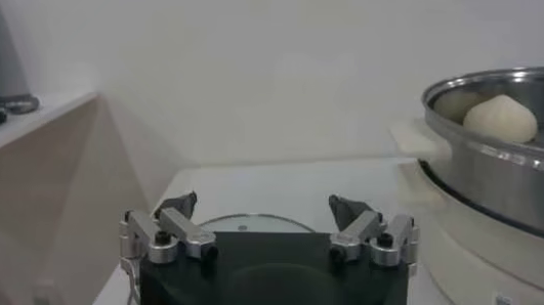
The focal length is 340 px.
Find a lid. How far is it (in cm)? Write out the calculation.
Pixel: (244, 221)
Endpoints: (204, 222), (300, 223)
Size in pixels = sqrt((300 - 204)**2 + (223 - 222)**2) = 96 px
Actual size ~ 16.3 cm
Depth = focal length * actual size / size in pixels = 340 * 16.3 / 96 = 57.7 cm
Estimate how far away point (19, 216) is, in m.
0.928
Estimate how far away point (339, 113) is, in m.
0.708
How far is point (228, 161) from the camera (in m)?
0.776
